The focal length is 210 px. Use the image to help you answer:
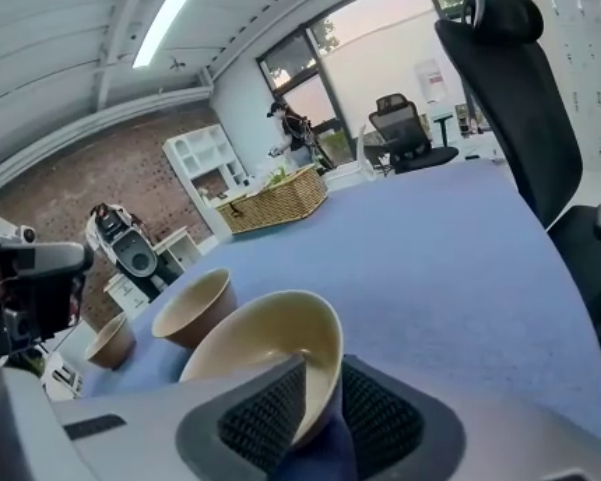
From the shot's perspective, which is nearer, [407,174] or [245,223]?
[407,174]

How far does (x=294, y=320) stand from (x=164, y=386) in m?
0.193

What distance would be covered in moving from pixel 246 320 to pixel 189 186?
3.372 m

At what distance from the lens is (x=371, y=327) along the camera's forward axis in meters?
0.155

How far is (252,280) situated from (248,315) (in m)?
0.172

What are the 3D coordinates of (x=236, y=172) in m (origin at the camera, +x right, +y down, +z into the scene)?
(-1.113, -1.179, 3.570)

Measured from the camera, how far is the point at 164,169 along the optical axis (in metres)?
2.861

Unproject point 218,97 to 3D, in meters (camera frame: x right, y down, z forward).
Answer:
(-1.514, -2.577, 3.355)

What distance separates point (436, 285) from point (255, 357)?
0.164 metres

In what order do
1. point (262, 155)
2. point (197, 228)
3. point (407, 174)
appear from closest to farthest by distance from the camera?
1. point (407, 174)
2. point (197, 228)
3. point (262, 155)

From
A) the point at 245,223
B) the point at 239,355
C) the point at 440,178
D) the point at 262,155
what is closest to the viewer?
the point at 239,355

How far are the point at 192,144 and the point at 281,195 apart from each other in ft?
10.740

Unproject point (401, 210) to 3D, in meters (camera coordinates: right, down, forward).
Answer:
(0.155, -0.048, 0.299)

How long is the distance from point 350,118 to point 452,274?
3209mm

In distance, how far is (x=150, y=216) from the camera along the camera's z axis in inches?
105.87

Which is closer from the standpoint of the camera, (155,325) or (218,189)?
(155,325)

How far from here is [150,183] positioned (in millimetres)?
2711

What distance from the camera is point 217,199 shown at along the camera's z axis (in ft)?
10.821

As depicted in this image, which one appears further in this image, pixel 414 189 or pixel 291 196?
pixel 291 196

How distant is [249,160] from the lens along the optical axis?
3801 millimetres

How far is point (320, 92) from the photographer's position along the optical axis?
2777 mm

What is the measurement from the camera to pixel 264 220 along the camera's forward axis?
0.535 m

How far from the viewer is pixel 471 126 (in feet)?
6.095
